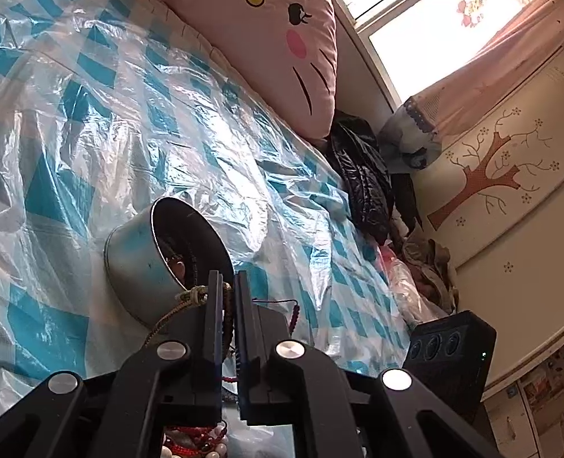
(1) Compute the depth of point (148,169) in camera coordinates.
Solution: That's 0.317 m.
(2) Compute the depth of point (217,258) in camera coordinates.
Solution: That's 0.297 m.
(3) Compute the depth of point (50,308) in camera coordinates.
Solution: That's 0.159 m.
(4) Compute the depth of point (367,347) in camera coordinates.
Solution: That's 0.566 m.
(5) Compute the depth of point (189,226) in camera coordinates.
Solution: That's 0.291 m.
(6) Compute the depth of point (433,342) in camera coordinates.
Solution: That's 0.241 m.
